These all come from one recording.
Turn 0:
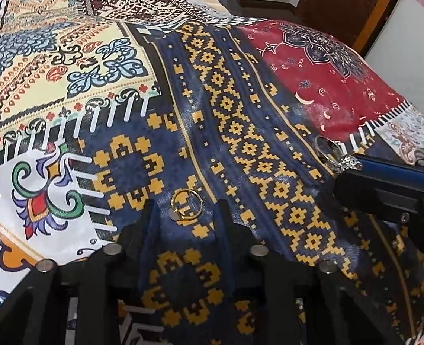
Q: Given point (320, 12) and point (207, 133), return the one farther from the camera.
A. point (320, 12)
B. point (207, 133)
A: A
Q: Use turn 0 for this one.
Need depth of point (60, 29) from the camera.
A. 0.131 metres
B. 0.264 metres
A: A
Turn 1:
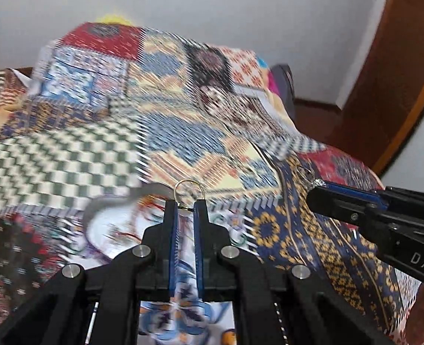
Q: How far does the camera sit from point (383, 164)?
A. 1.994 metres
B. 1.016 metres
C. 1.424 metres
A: B
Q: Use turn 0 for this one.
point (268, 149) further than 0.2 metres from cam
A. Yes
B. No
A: B
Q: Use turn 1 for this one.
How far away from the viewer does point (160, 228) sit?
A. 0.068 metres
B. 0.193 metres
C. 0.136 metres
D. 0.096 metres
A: D
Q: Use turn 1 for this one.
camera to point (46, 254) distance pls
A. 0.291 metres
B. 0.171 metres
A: B
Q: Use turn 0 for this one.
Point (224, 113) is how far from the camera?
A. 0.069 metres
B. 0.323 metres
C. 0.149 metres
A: C
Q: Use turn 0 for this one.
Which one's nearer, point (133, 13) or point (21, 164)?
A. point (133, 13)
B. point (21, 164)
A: B
